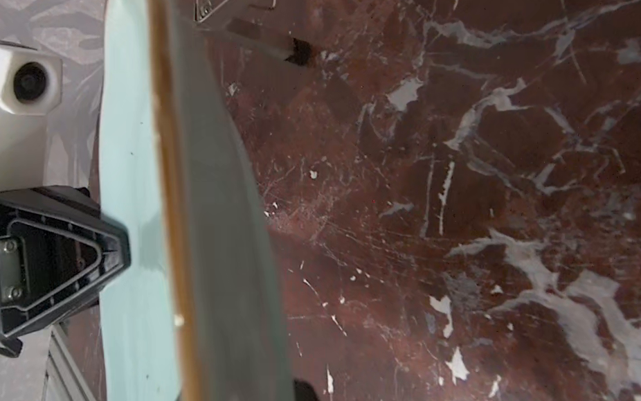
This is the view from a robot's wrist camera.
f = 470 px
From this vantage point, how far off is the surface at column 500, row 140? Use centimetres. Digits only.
22.1
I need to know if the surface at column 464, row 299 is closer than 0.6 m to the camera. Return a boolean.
true
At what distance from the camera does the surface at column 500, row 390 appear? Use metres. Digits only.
0.220
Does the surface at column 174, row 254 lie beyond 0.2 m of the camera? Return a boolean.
false
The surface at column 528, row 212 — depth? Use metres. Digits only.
0.212
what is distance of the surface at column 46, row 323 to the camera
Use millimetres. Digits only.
214
